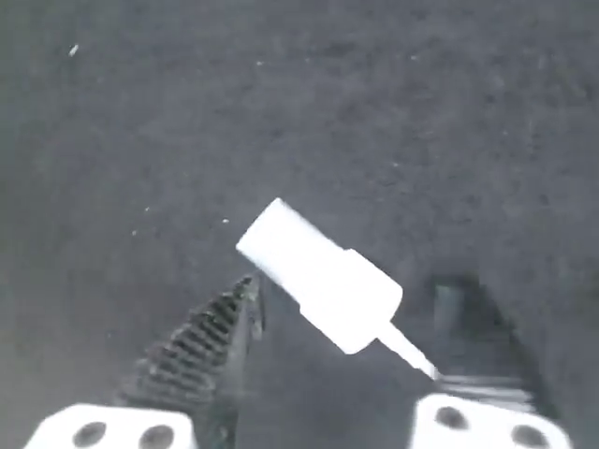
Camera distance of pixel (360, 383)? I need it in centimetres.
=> approximately 14 cm
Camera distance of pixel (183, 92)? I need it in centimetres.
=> approximately 11 cm
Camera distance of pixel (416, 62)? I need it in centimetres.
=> approximately 10 cm
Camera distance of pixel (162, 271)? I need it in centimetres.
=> approximately 13 cm
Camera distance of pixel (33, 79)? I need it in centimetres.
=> approximately 11 cm
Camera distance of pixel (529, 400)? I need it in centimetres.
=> approximately 8 cm
